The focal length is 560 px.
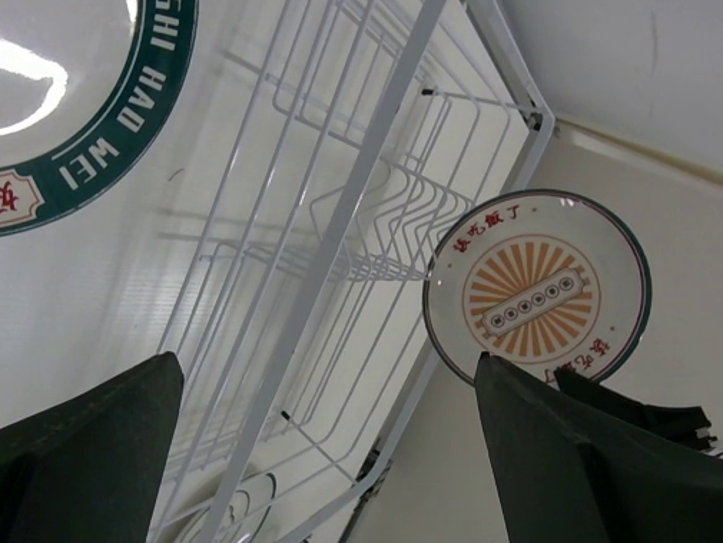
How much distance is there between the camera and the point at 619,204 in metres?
1.052

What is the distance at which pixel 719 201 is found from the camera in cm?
98.3

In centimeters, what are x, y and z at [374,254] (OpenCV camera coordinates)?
(1.3, -1.8, 61.1)

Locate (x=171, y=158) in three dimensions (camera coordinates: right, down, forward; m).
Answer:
(-0.106, -0.063, 0.311)

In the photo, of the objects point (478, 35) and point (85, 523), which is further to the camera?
point (478, 35)

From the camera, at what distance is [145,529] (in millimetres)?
122

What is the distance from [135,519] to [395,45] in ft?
1.376

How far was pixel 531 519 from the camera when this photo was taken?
0.105 metres

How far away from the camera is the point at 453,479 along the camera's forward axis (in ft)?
3.579

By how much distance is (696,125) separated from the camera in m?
0.812

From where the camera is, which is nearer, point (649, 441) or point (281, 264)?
point (649, 441)

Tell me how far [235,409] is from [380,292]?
0.240 meters

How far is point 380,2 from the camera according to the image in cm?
41.0

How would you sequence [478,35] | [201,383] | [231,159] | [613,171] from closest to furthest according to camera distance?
[231,159]
[201,383]
[478,35]
[613,171]

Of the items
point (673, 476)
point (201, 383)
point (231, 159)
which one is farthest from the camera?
point (201, 383)

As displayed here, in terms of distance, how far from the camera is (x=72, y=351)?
31.1cm

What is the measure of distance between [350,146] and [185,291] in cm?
18.5

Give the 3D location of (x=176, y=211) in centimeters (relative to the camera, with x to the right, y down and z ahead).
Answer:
(-11.0, -3.6, 33.2)

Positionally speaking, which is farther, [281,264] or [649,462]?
[281,264]

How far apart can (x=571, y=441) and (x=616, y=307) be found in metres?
0.428

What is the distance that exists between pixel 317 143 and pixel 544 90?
2.254ft

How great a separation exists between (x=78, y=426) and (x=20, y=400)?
0.247 meters

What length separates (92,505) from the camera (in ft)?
0.317
